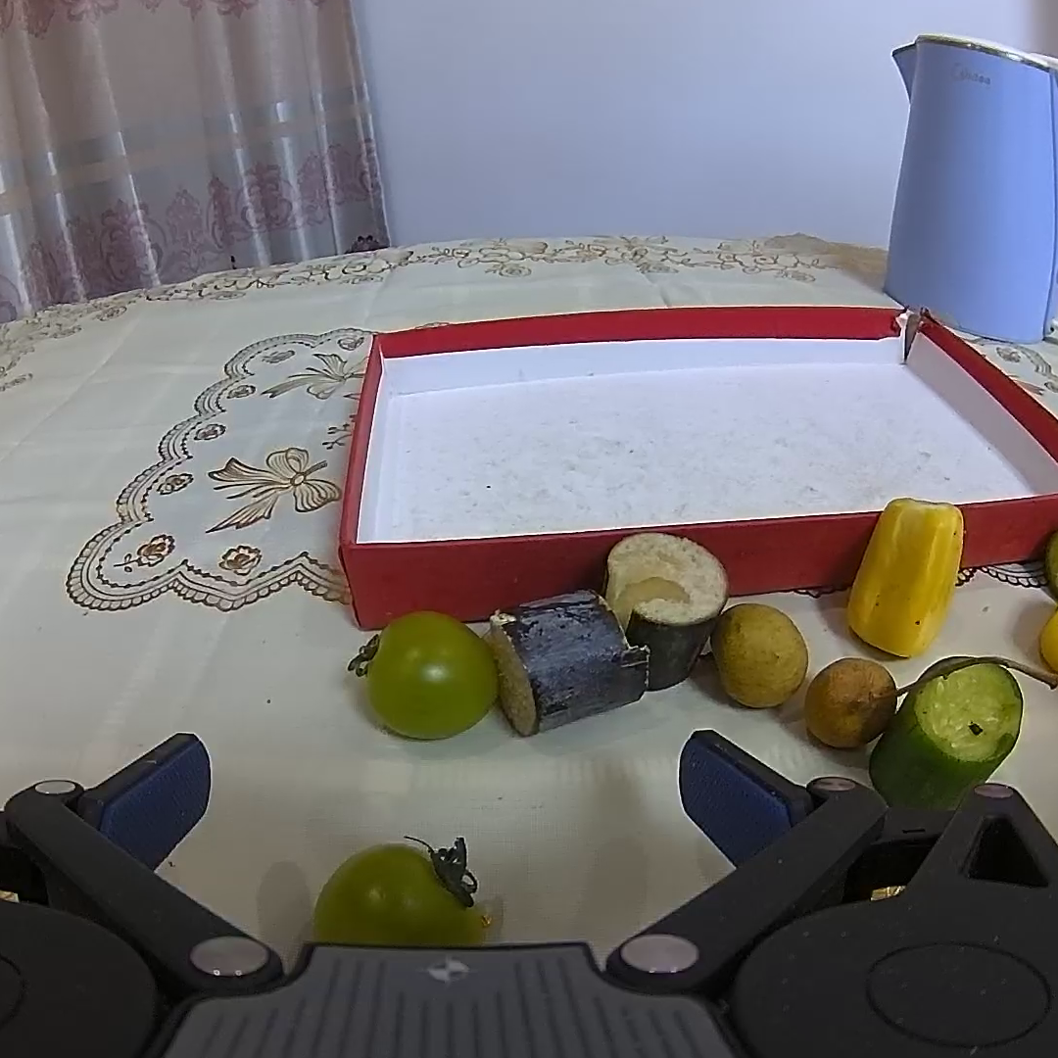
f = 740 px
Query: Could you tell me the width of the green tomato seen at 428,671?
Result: 34 mm.
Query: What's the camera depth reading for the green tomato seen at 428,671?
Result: 188 mm.
